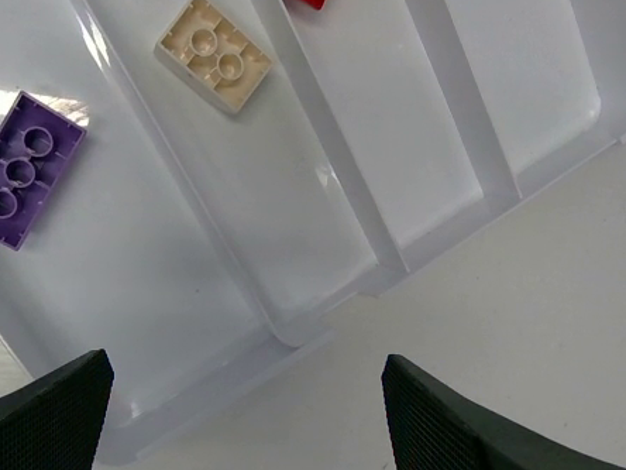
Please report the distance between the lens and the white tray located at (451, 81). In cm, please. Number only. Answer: 30.8
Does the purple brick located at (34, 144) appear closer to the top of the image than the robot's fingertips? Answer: yes
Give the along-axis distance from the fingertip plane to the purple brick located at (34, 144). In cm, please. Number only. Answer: 12.8
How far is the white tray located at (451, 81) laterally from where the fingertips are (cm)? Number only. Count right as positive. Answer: 10.8
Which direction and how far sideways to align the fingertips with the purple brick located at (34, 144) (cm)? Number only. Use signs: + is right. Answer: -10.1
